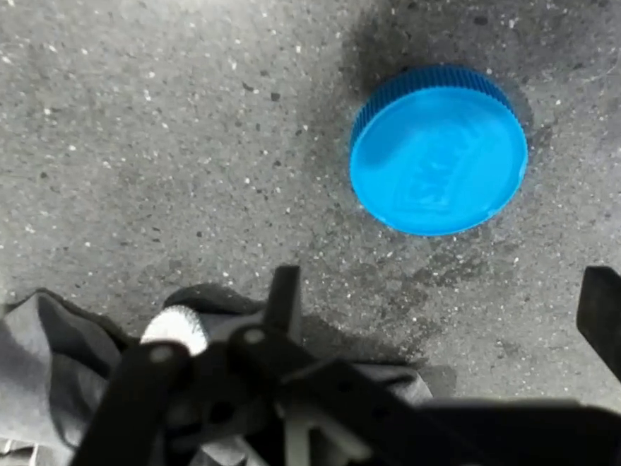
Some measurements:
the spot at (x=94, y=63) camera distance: 21.0 centimetres
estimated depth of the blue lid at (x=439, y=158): 20.6 centimetres
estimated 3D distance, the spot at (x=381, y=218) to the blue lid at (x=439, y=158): 3.7 centimetres
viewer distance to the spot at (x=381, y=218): 22.5 centimetres
